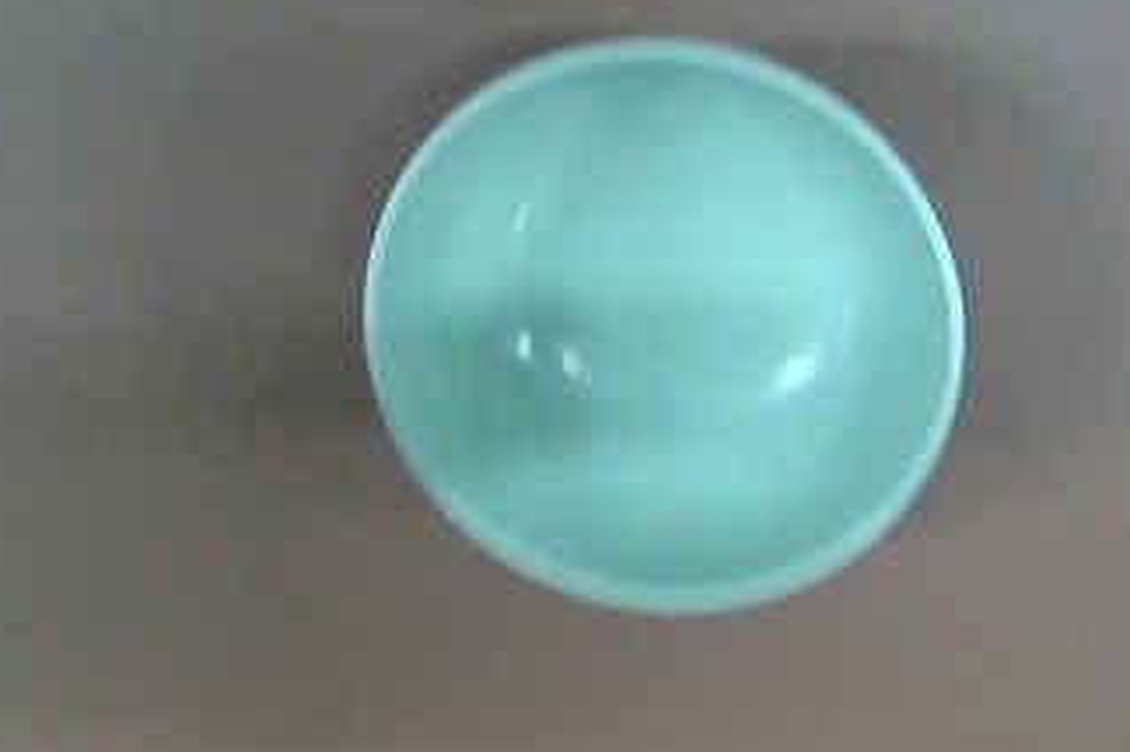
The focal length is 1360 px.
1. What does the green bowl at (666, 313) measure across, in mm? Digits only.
142
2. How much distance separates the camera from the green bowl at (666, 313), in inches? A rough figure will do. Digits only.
14
